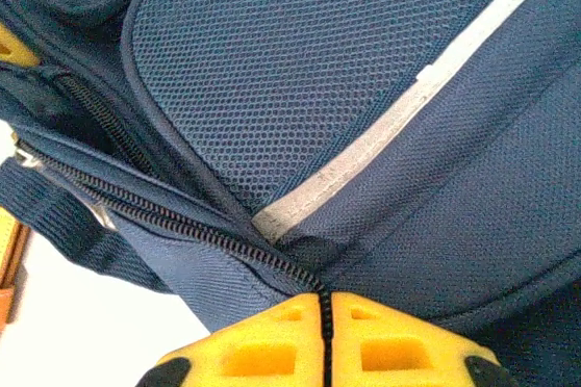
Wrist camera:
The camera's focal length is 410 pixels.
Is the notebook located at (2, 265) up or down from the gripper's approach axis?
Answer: down
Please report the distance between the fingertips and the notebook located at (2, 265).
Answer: 0.206 m
